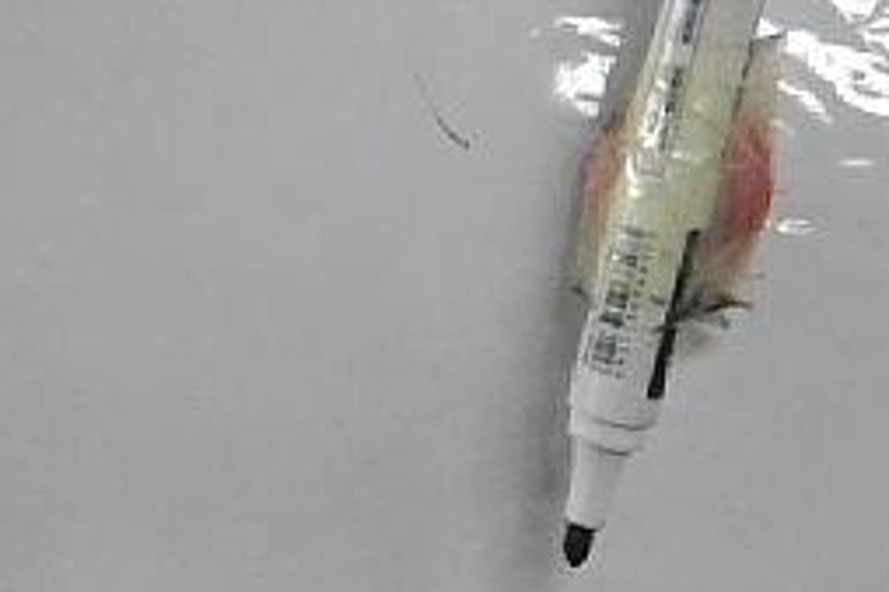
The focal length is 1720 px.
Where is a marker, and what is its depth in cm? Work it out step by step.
Location: (680, 117)
Endpoints: (624, 115), (728, 144)
Span in the image = √((728 - 624)² + (144 - 115)²) = 108 px
True span ≈ 1.7 cm
Depth = focal length × true span / span in the image = 1720 × 1.7 / 108 = 27.1 cm
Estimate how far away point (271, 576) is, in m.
0.293
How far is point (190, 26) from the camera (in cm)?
28.4
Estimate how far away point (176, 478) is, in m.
0.291
